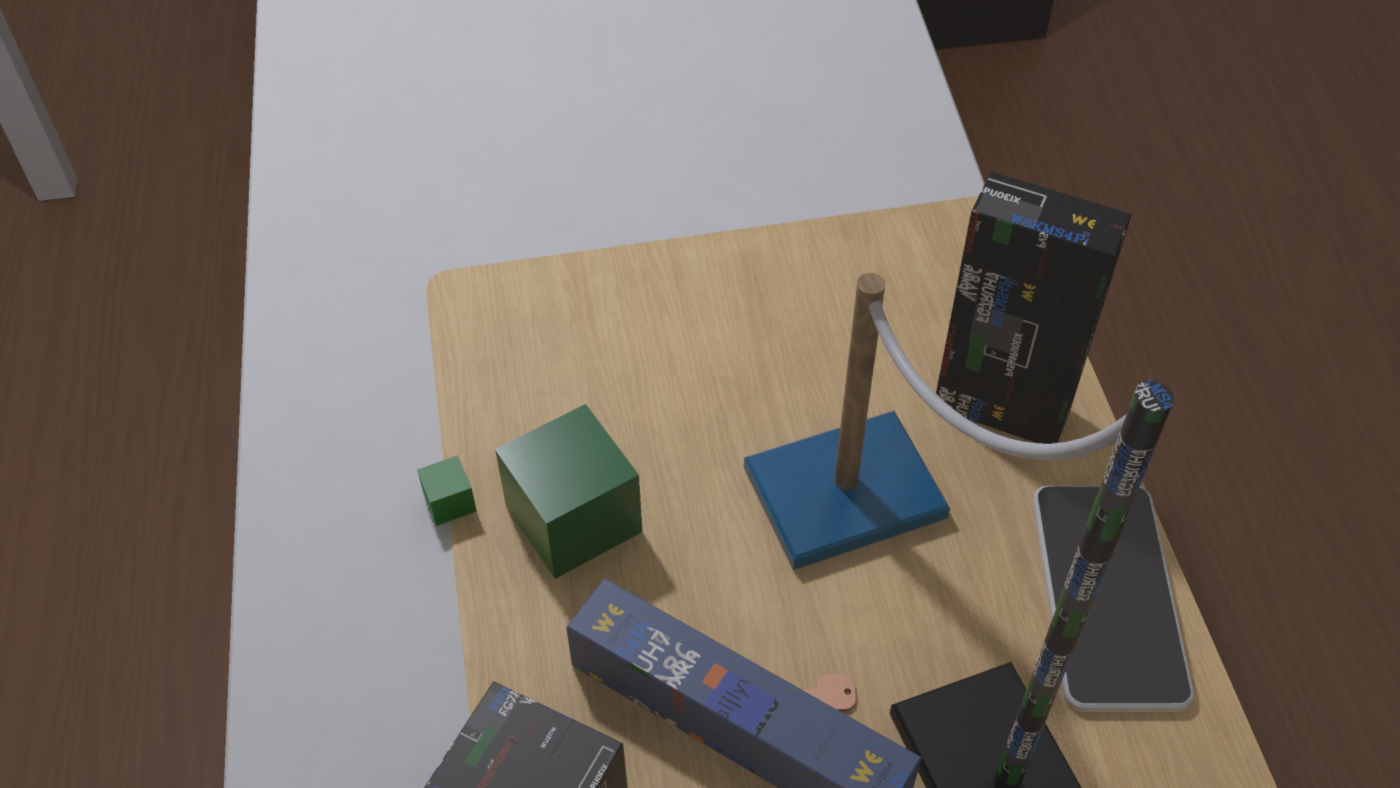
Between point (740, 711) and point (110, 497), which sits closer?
point (740, 711)

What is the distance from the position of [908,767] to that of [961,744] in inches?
2.11

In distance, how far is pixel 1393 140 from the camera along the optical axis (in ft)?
7.569

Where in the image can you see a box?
(1027, 306)

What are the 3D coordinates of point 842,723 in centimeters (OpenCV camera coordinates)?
(7.4, 17.2, 79.6)

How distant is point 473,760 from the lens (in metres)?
0.763

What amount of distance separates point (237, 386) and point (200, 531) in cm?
22.7

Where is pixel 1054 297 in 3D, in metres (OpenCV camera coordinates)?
(0.199, -0.054, 0.859)

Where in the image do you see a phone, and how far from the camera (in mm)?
(1124,612), 879 mm

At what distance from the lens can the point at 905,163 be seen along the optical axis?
44.00 inches

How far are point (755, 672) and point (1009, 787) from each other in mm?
144

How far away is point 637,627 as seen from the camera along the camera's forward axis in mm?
831

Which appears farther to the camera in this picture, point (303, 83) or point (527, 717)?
point (303, 83)

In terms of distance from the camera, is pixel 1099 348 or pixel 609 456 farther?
pixel 1099 348

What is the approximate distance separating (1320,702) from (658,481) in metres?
1.125

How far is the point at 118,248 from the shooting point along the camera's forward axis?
85.91 inches

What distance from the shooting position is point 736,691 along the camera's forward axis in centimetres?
80.7

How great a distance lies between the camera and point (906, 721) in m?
0.831

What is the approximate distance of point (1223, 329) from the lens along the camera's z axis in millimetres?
2082
